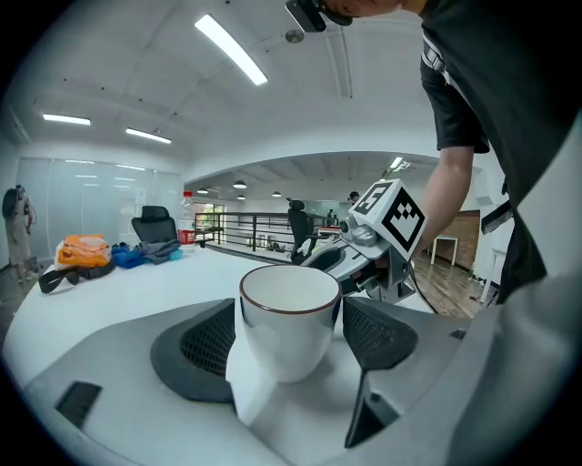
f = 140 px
direct distance the spot at pixel (268, 158)–the spot at pixel (269, 184) (cm) = 247
the spot at pixel (268, 158) distance from lens (cm) = 280
the spot at pixel (269, 184) depth (from camera) (cm) = 522
proximity winner the spot at pixel (224, 219) vs the spot at pixel (280, 120) = spot at pixel (280, 120)
camera proximity the spot at pixel (374, 210) vs the spot at pixel (222, 146) = spot at pixel (374, 210)
sensor-to-spot at pixel (214, 114) distance (cm) = 279
